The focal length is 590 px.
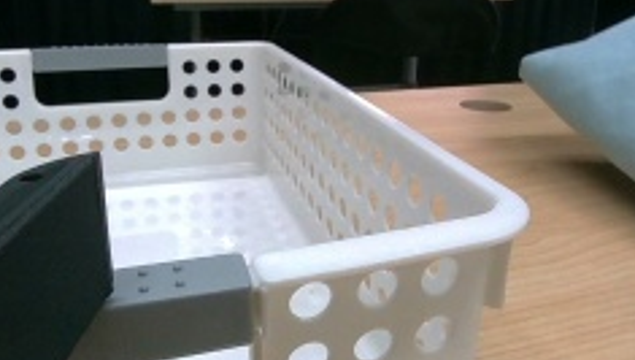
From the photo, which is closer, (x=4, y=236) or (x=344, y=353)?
(x=4, y=236)

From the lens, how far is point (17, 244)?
0.063 metres

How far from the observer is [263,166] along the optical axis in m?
0.382

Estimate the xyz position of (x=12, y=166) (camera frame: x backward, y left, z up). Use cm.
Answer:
(-35.5, 18.4, 0.9)

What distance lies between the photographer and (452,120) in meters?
0.513

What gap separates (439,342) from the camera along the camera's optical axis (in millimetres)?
139

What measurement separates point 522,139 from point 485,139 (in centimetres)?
3.0

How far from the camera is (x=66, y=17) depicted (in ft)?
6.339

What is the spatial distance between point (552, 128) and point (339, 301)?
428 millimetres

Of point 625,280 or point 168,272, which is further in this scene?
point 625,280

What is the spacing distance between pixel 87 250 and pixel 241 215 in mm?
252

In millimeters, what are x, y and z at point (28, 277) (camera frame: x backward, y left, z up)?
(-65, 31, -10)

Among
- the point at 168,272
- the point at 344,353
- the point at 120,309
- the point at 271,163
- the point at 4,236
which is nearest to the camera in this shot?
the point at 4,236

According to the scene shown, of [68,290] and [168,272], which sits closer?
[68,290]

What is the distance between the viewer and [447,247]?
0.120 meters

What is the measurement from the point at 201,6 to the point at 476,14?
0.660m

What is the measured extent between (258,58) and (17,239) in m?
0.319

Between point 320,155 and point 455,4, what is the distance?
3.693 feet

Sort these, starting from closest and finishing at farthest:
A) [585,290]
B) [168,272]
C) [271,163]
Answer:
[168,272], [585,290], [271,163]

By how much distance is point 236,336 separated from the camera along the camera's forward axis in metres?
0.112

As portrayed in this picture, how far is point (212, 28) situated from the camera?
74.99 inches

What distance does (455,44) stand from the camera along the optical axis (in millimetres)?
1341

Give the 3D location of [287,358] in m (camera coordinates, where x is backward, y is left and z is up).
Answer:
(-0.123, 0.006, -0.036)
